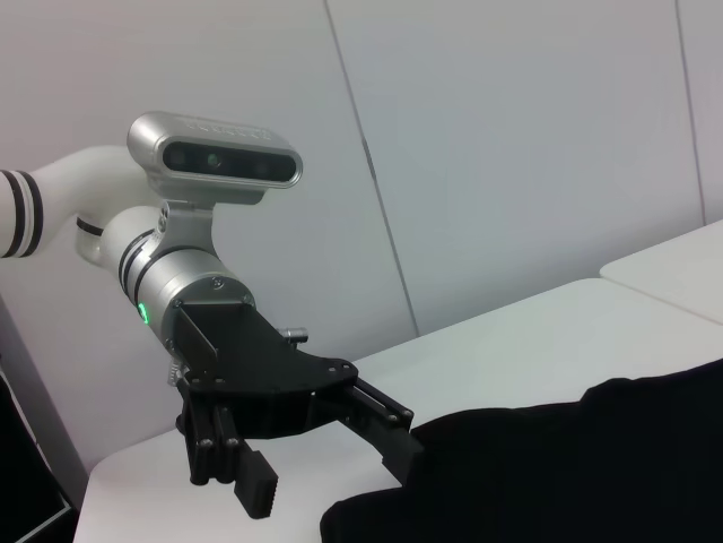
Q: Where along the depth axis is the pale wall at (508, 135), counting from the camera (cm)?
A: 80 cm, roughly.
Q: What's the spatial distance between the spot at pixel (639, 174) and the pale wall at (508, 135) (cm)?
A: They're about 18 cm apart.
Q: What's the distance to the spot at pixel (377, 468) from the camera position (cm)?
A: 55 cm from the camera.
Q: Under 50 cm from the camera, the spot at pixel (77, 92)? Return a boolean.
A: false
